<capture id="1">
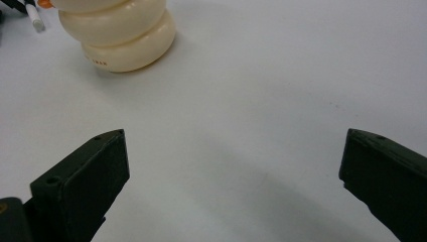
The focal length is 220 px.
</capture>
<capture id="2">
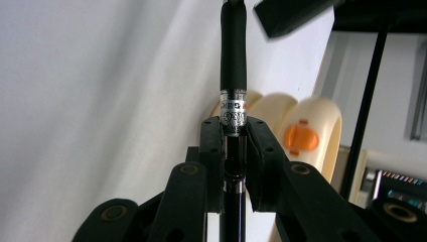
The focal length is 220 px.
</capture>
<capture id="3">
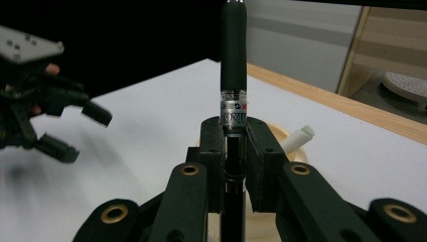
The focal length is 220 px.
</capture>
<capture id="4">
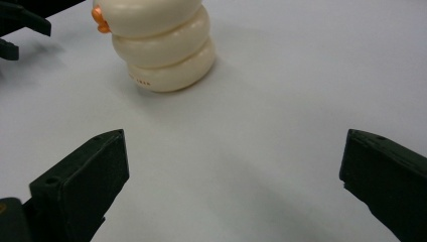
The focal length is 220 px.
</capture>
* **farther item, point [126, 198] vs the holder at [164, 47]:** The holder at [164, 47].
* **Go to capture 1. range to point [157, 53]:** 22cm.
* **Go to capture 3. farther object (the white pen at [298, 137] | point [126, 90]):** Point [126, 90].
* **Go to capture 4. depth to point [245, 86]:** 23cm.
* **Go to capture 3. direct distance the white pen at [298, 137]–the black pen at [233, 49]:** 11cm.
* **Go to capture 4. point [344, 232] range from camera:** 13cm.
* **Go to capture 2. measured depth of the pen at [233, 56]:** 8cm.
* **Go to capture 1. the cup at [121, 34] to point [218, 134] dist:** 12cm.
